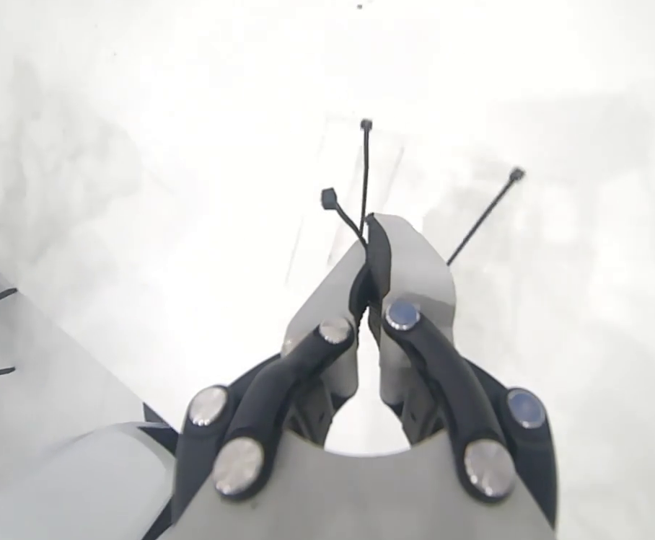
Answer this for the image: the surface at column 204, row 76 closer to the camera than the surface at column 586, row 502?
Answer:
No
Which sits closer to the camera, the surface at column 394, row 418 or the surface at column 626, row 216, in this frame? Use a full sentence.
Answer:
Of the surface at column 394, row 418 and the surface at column 626, row 216, nearest the camera position is the surface at column 626, row 216.
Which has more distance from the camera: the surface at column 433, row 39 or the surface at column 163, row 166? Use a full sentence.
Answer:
Checking the surface at column 163, row 166 against the surface at column 433, row 39, the farther from the camera turns out to be the surface at column 163, row 166.
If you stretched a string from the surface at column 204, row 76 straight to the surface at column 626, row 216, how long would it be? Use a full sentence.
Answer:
The surface at column 204, row 76 and the surface at column 626, row 216 sit about 26.2 centimeters from each other.
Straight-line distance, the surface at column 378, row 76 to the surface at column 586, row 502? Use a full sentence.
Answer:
The segment joining the surface at column 378, row 76 and the surface at column 586, row 502 has a length of 26.5 centimeters.
